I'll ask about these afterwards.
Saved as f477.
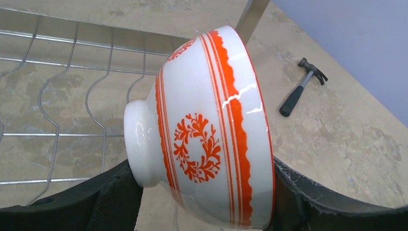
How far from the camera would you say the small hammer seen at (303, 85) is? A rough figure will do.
About 419 mm from the camera.

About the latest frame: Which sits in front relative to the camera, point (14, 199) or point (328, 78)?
Looks like point (14, 199).

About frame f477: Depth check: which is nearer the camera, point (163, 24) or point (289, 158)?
Point (289, 158), I think.

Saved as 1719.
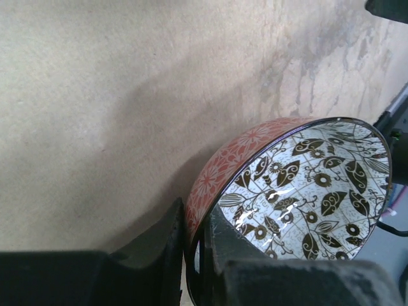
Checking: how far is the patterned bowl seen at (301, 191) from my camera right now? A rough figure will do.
Close to 171 mm.

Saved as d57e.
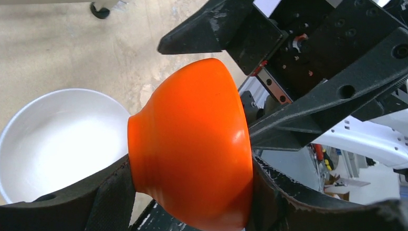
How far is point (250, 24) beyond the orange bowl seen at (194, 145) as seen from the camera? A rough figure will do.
92 mm more distance.

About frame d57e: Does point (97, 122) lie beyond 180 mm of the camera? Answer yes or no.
Yes.

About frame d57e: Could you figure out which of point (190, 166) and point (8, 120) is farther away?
Point (8, 120) is further away.

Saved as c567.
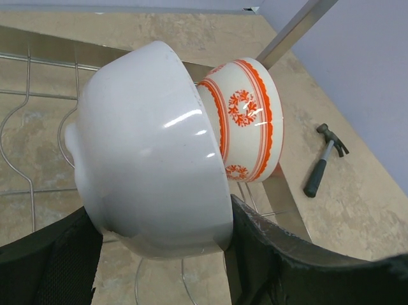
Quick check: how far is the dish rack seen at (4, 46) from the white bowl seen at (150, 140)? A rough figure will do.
I'd say 195 mm.

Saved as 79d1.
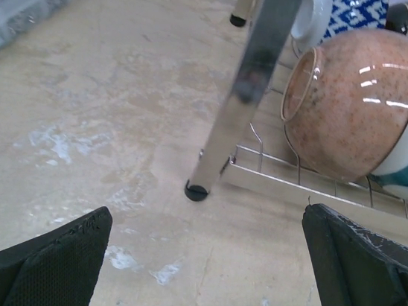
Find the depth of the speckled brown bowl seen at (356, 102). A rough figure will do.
Maybe 209 mm.

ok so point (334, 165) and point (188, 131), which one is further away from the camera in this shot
I think point (188, 131).

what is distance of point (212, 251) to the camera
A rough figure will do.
About 278 mm from the camera.

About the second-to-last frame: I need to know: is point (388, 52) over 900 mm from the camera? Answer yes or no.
No.

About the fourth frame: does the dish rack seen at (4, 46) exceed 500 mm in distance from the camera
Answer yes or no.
No.

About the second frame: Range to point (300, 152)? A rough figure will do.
About 160 mm.

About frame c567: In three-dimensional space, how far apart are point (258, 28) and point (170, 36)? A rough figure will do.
About 258 mm.

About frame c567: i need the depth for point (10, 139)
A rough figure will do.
I'd estimate 226 mm.

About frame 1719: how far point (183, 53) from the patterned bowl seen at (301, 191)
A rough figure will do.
They're about 108 mm apart.

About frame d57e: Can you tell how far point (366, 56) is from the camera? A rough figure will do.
128 mm from the camera.

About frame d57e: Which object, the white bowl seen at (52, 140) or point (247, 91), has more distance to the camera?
It's point (247, 91).

